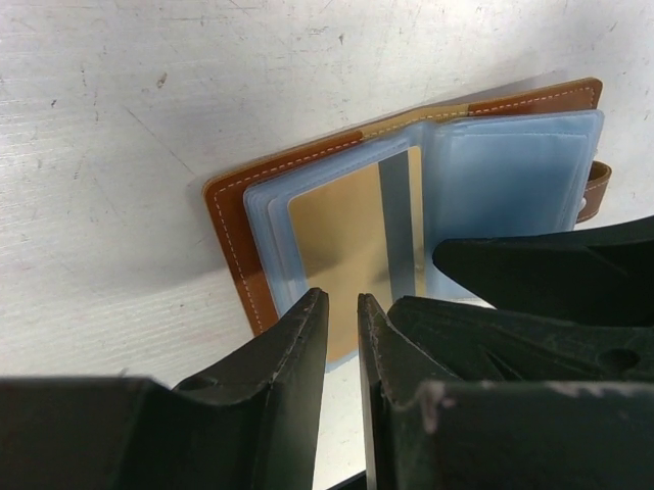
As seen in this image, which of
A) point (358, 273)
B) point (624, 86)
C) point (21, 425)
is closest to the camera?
point (21, 425)

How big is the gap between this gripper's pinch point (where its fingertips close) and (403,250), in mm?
44

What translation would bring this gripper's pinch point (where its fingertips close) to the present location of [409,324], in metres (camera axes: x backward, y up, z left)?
(-0.008, -0.010, -0.025)

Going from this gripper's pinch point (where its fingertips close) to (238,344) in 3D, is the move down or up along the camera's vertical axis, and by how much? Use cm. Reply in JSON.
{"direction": "down", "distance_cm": 2.2}

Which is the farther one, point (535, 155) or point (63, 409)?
point (535, 155)

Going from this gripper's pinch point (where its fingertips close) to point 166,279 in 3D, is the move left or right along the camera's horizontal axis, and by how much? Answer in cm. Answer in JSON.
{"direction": "left", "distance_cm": 6.0}

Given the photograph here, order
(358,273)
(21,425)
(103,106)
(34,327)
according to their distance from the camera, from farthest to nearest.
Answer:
(358,273)
(34,327)
(103,106)
(21,425)

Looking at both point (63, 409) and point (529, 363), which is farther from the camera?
point (529, 363)

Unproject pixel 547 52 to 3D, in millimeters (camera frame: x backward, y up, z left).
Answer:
(-176, 79, -91)

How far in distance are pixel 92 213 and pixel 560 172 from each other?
162 mm

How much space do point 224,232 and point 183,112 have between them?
0.133ft

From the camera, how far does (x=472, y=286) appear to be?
191mm

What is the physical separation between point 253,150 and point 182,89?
0.092 ft

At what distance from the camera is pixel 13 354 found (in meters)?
0.14

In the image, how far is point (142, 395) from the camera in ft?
0.11

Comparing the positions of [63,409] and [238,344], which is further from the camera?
[238,344]

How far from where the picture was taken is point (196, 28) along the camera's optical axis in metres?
0.12

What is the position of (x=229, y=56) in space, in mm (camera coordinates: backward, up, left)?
(-126, 53, 27)

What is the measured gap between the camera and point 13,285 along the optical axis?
134 millimetres

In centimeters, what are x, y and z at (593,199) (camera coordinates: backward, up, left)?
(-19.2, 2.1, -12.1)

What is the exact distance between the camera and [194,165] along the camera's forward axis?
5.43 inches

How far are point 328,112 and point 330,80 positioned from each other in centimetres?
1.1

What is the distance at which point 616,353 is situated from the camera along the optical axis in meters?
0.11

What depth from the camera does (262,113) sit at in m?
0.14

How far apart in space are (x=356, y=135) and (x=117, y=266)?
0.09 m

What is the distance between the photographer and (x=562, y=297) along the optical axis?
168 mm

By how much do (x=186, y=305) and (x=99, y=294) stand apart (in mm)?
29
